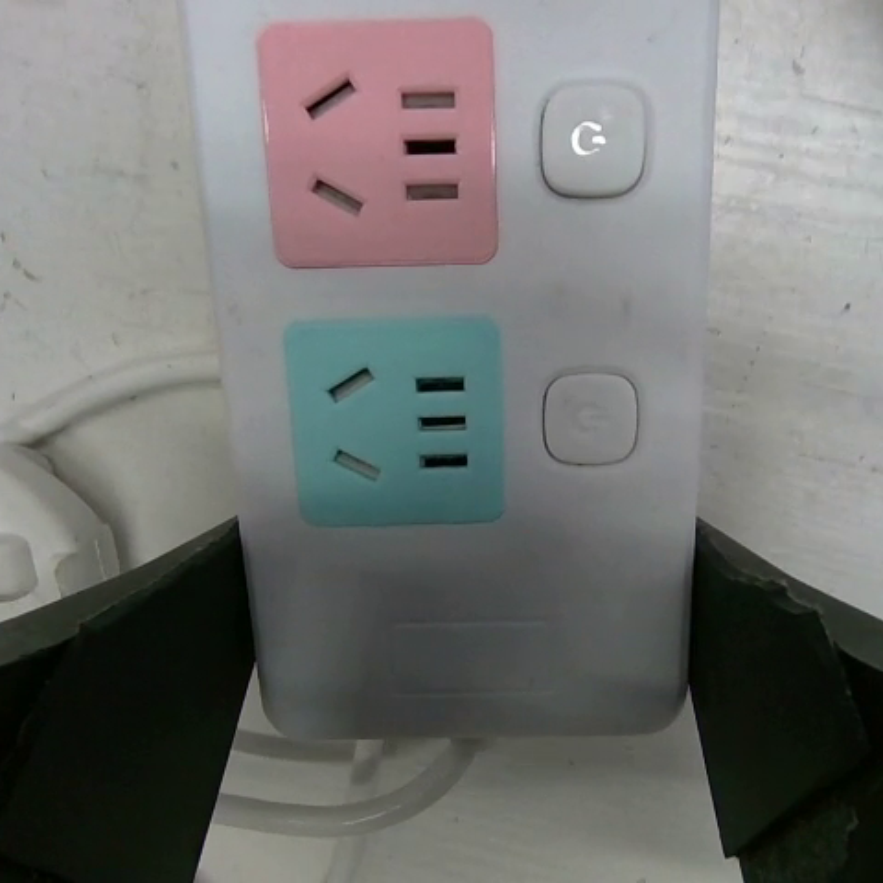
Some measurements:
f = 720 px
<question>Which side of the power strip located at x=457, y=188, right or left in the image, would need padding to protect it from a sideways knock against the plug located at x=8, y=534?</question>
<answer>Left</answer>
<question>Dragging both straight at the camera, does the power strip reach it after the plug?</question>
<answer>No</answer>
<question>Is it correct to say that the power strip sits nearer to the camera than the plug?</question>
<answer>Yes</answer>
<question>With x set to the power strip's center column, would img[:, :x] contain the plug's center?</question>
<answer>Yes</answer>
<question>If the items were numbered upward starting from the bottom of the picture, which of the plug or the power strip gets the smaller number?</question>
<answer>The plug</answer>
